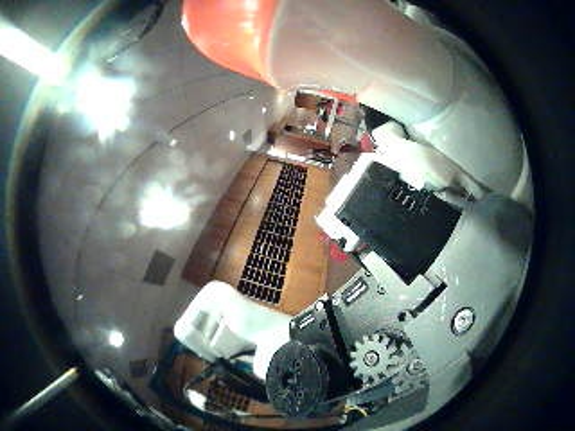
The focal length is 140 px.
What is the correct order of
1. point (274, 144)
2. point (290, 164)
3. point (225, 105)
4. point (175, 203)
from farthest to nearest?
point (274, 144)
point (290, 164)
point (225, 105)
point (175, 203)

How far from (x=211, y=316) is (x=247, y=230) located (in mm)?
3117

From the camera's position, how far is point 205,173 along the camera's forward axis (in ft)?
8.90

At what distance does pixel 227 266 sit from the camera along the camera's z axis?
2.76m

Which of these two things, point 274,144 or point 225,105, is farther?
point 274,144

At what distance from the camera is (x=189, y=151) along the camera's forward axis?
6.733 feet

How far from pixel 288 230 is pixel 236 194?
1778 millimetres

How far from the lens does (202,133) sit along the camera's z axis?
7.125ft

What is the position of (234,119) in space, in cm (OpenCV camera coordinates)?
(-128.4, -235.8, 296.0)

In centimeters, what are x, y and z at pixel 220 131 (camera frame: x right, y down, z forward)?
(-147.4, -181.7, 266.5)

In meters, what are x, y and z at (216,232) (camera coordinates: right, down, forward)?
(-1.662, 0.516, 3.105)

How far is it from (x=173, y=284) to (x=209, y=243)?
1.30 m

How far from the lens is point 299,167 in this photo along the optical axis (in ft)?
15.21

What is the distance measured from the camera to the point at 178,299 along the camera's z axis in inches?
86.26

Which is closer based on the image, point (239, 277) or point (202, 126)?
point (202, 126)

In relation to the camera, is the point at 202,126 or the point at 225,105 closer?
the point at 202,126

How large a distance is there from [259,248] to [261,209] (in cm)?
104.0

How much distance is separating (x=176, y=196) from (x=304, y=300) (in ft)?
10.57

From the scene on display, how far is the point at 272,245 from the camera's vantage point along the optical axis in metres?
3.20

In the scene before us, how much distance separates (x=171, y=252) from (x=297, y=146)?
17.806ft

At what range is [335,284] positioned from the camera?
2.20m

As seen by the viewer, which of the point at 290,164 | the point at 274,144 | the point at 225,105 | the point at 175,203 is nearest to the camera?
the point at 175,203

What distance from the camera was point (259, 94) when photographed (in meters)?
3.41
